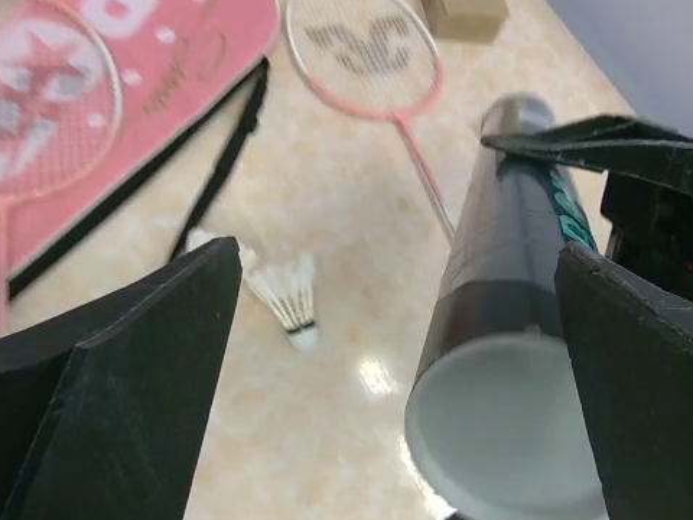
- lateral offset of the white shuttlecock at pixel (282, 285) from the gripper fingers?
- 9.8 cm left.
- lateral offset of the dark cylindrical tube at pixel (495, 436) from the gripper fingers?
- 2.8 cm right.
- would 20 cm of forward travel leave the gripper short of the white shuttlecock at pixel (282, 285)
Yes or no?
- No.
